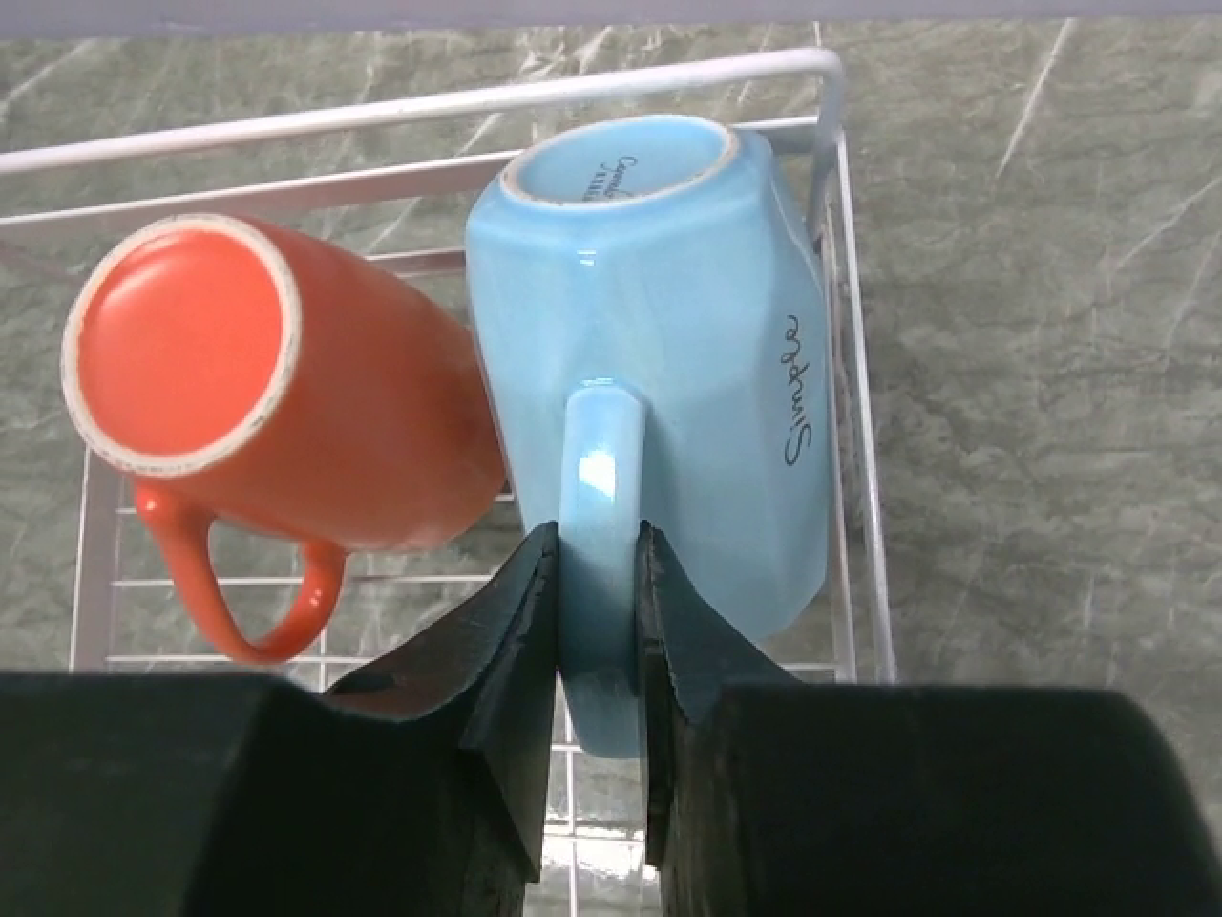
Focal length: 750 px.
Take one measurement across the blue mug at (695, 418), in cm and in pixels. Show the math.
Physical size ≈ 6.9 cm
Opposite edges: (511, 466), (827, 385)
Apparent size = sqrt((827 - 511)^2 + (466 - 385)^2) = 326 px
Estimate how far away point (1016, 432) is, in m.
0.260
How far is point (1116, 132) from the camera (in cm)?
26.8
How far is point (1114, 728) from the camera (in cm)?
3.2
